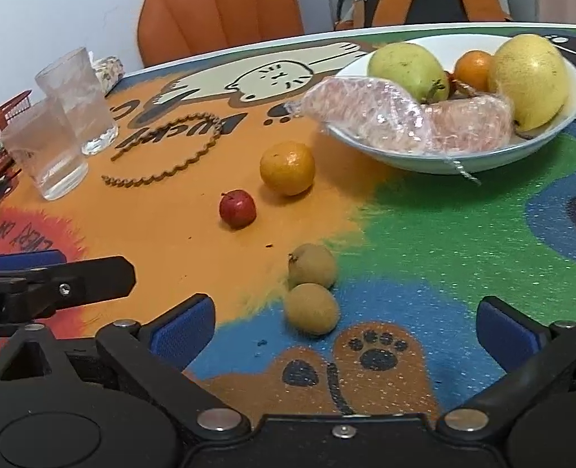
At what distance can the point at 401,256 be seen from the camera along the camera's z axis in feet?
0.767

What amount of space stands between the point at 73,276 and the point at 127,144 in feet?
1.188

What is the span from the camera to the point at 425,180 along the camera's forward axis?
0.273m

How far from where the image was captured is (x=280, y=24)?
104.3 cm

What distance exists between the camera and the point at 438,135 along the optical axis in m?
0.251

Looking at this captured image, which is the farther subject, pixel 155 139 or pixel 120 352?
pixel 155 139

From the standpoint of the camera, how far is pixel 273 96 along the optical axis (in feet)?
1.465

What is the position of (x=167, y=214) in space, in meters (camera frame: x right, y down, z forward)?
(-0.101, -0.015, 0.341)

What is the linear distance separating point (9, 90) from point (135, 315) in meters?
0.807

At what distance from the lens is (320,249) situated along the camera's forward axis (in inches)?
8.92

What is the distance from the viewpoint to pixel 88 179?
17.73 inches

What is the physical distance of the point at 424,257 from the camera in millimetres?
228

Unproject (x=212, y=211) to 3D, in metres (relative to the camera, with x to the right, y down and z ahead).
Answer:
(-0.059, -0.017, 0.323)

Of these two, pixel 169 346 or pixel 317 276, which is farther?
pixel 317 276

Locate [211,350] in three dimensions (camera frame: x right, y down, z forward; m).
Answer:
(-0.044, 0.066, 0.229)

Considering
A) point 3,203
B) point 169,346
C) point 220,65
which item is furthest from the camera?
point 220,65

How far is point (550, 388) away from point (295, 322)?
153mm

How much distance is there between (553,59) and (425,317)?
0.198 m

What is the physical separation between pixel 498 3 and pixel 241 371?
0.733 meters

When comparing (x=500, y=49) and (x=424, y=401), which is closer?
(x=424, y=401)

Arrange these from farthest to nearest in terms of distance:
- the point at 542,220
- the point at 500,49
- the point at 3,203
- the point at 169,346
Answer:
the point at 3,203
the point at 500,49
the point at 542,220
the point at 169,346

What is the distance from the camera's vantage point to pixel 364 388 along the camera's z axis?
185mm

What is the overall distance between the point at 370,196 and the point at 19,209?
45.2cm
